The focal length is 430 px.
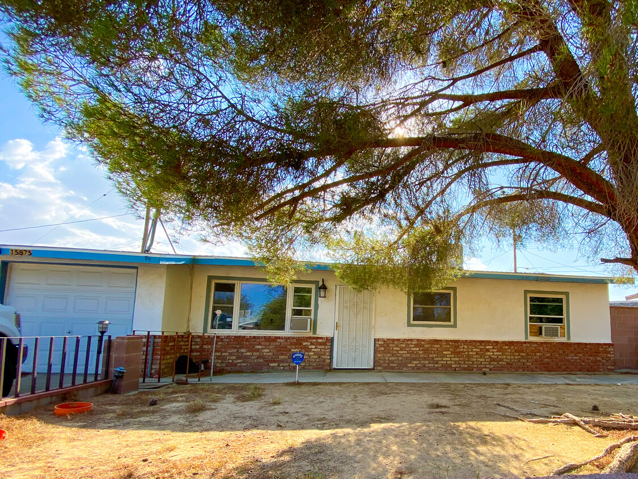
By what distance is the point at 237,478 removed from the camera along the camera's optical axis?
12.6 ft

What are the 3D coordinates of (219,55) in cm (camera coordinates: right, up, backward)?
(-102, 188, -444)

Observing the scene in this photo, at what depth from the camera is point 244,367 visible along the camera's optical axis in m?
10.9

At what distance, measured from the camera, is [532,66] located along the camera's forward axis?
509 cm

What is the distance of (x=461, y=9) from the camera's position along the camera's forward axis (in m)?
4.43

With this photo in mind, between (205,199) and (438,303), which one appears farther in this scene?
(438,303)

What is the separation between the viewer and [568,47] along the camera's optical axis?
409 centimetres

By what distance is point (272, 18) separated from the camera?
420 cm

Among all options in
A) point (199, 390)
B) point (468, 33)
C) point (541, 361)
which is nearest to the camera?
point (468, 33)

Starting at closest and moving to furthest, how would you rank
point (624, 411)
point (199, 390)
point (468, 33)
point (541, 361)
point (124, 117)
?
point (124, 117) < point (468, 33) < point (624, 411) < point (199, 390) < point (541, 361)

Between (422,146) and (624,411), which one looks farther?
(624,411)

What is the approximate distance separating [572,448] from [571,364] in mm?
8258

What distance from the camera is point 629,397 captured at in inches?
326

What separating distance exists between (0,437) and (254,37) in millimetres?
5133

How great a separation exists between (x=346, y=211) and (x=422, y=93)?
1.78 meters

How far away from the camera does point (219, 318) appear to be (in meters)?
11.1

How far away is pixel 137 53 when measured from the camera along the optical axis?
3807mm

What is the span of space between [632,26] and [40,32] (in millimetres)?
4668

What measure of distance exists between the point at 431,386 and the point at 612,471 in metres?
5.45

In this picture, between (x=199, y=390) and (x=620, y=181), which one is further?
(x=199, y=390)

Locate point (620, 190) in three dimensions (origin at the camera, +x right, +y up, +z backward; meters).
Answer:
(2.90, 0.47, -4.16)

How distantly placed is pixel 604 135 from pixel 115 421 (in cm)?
665

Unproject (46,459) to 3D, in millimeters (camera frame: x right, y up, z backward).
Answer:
(-2674, -2165, -4250)
